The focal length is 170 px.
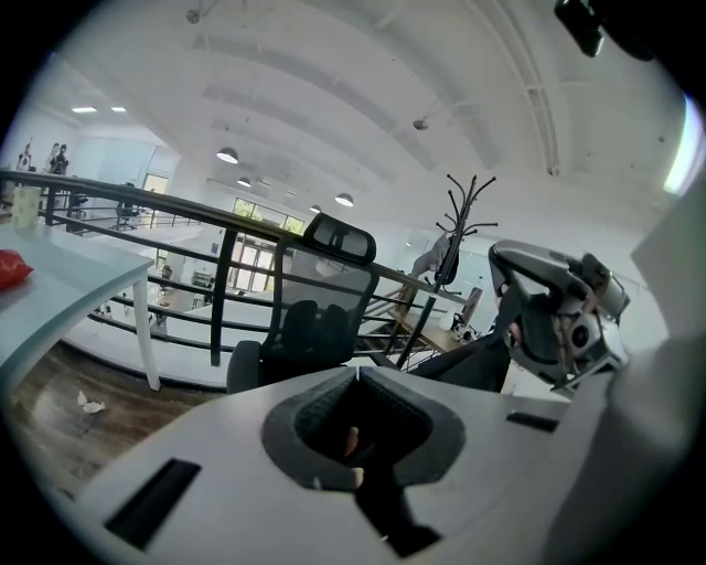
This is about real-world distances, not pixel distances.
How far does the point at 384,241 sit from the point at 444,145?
2.844 meters

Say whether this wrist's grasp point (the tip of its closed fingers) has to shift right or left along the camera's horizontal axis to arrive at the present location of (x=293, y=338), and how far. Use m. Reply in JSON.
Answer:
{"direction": "left", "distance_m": 0.273}

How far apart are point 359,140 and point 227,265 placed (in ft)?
12.586

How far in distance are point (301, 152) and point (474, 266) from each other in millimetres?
5254

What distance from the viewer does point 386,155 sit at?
126.17 inches

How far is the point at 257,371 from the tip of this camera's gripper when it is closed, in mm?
402

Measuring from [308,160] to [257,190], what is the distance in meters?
2.332

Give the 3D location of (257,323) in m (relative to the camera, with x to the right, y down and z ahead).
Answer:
(-0.568, 0.243, 0.880)

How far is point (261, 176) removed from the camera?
14.349 ft

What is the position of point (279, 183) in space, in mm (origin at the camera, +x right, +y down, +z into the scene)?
(-2482, -3288, 4773)

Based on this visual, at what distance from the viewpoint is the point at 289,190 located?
503.3 centimetres

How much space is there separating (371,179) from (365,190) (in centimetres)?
43.2

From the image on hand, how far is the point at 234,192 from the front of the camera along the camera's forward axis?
14.927ft

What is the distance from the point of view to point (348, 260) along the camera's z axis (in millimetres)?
794

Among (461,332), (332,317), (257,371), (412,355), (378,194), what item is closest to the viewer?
(257,371)

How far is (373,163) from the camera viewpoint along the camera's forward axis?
3.612 metres

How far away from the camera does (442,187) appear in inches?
124.84

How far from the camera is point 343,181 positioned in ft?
14.891

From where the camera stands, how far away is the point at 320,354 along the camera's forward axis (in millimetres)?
762

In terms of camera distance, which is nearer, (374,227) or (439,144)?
(439,144)

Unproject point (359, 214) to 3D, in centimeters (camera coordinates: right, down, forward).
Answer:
(14.0, -207.4, 484.6)

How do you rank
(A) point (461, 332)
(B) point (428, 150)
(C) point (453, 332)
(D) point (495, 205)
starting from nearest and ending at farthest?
(A) point (461, 332)
(C) point (453, 332)
(D) point (495, 205)
(B) point (428, 150)

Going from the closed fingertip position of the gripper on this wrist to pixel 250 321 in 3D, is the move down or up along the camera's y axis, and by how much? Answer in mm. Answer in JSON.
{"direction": "down", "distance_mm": 174}

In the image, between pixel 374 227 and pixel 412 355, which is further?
pixel 374 227

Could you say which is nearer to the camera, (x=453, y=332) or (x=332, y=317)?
(x=332, y=317)

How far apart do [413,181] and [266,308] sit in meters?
4.458

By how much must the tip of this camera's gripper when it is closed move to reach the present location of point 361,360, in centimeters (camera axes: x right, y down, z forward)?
(5.8, 70.5, 142.0)
